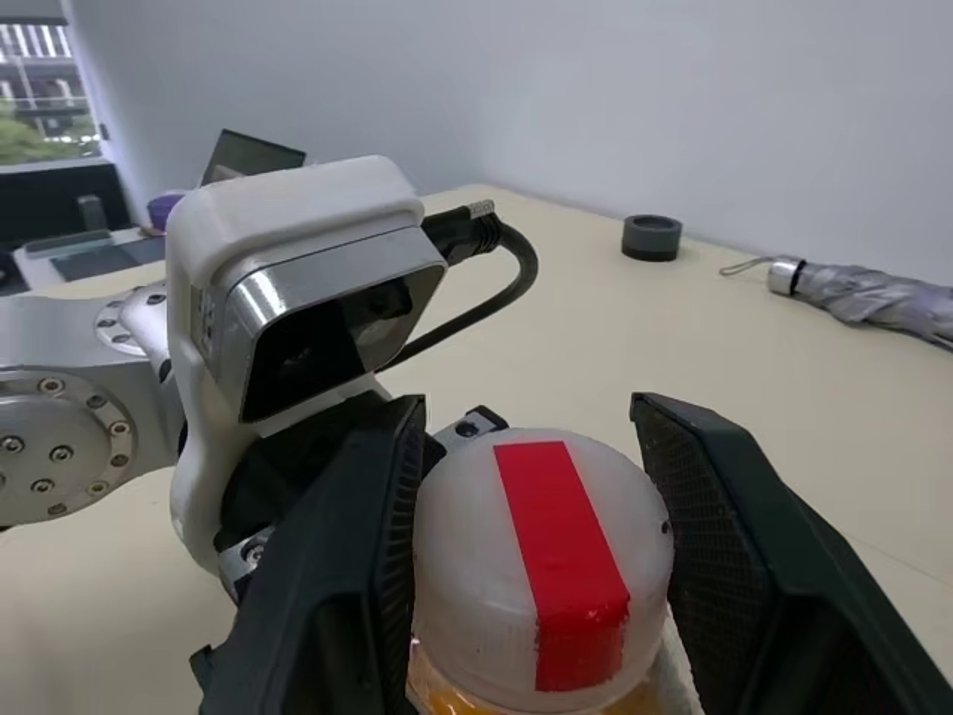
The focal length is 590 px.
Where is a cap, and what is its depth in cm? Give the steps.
Pixel: (538, 559)
Edges: (416, 571), (669, 571)
Size in the image = 669 - 416 = 253 px
True size ≈ 3.4 cm
Depth = focal length × true size / size in the image = 590 × 3.4 / 253 = 7.9 cm
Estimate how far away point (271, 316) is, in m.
0.10
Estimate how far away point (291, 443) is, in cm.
15.0
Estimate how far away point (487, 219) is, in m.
0.16
